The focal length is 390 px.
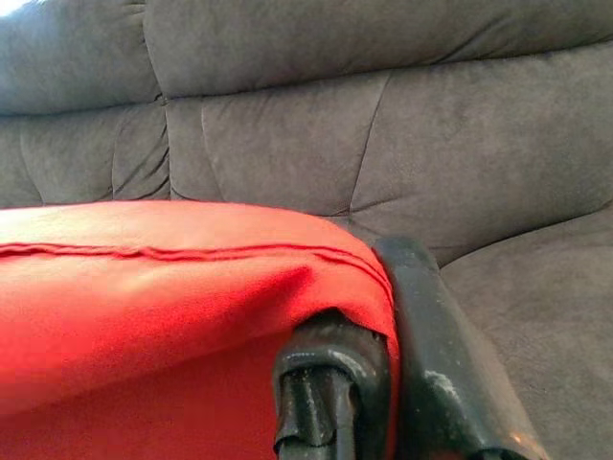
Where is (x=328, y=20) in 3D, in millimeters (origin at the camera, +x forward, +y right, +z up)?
(462, 27, 247)

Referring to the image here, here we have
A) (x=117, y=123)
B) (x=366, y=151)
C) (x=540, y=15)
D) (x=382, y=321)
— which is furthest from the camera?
(x=117, y=123)

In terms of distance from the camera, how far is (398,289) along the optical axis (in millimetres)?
64

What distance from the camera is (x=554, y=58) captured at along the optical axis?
16.04 inches

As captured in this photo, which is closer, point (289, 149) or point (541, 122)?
point (541, 122)

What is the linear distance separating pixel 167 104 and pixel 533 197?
0.589m

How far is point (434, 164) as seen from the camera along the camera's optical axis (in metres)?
0.458

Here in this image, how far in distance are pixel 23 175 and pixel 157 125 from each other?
0.390 m

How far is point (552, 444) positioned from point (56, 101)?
92.1 centimetres

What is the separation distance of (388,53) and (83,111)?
62.0cm

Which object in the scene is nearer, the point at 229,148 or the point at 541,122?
the point at 541,122

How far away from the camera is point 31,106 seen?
805 mm

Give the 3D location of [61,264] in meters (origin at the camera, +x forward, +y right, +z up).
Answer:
(0.066, -0.042, -0.007)

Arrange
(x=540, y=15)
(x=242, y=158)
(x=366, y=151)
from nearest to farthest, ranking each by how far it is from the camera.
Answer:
(x=540, y=15) < (x=366, y=151) < (x=242, y=158)

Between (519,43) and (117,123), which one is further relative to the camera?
(117,123)

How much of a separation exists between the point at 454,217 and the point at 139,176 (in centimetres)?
56.9

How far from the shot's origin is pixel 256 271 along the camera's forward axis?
6.0 cm

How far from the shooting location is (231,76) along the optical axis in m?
0.572

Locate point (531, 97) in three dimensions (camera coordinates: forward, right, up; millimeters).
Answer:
(413, 244, 139)

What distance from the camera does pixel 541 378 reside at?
0.287 metres

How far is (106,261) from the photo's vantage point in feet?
0.215

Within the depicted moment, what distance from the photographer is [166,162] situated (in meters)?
0.705

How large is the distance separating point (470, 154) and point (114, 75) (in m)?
0.605
